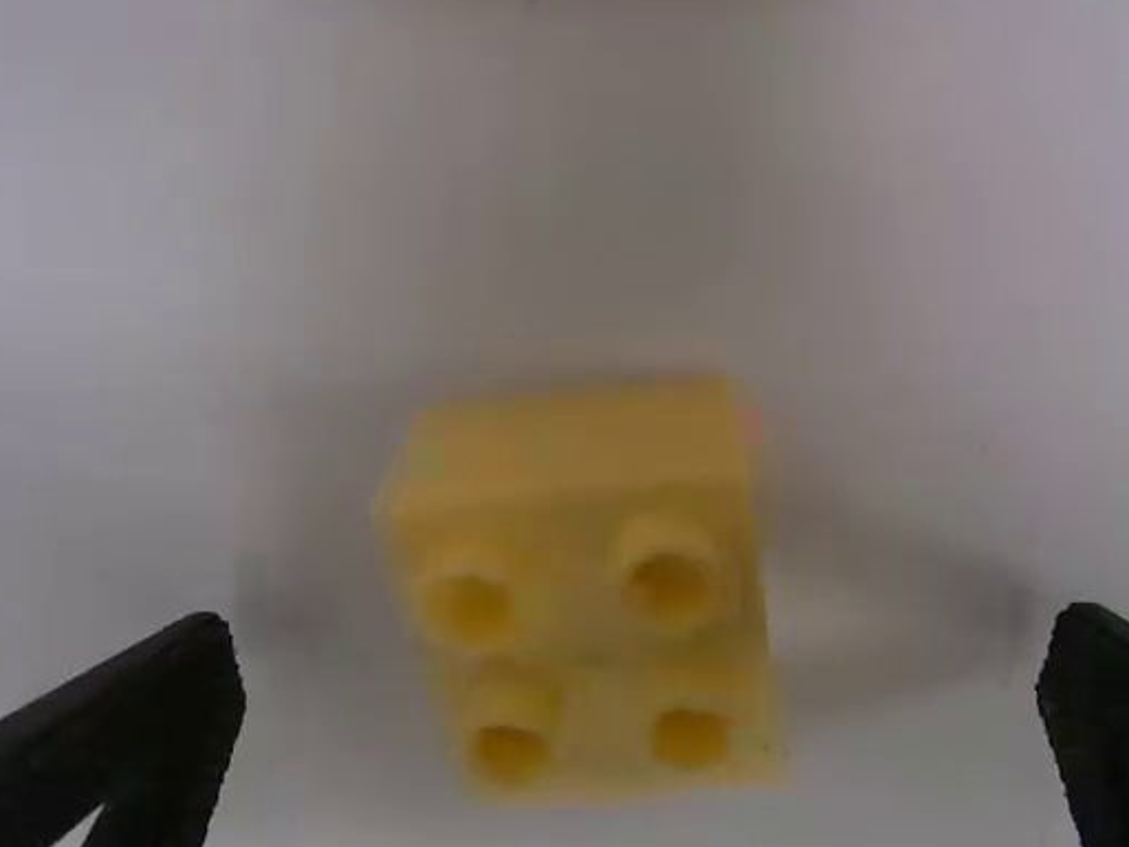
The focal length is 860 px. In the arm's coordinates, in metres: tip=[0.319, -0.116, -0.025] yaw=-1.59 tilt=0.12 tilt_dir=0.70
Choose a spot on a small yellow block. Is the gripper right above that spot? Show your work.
Small yellow block: at (588, 581)
Spot straight below the gripper: (643, 658)
Offset right in the image ≈ -0.002 m
Offset up in the image ≈ 0.023 m
Image right, in the arm's axes = (cos(yaw), sin(yaw)) = (cos(-1.59), sin(-1.59)) = (-0.019, -1.000)
Image up, in the arm's axes = (-sin(yaw), cos(yaw)) = (1.000, -0.019)
Move = offset right × image right + offset up × image up = -0.002 × (-0.019, -1.000) + 0.023 × (1.000, -0.019) = (0.023, 0.002) m
New position = tip + move = (0.319, -0.116) + (0.023, 0.002) = (0.342, -0.114) m
Length of the move = √(0.023² + 0.002²) = 0.023 m
Lined up (within 0.02 m)? 0.023 ≥ 0.02, so no
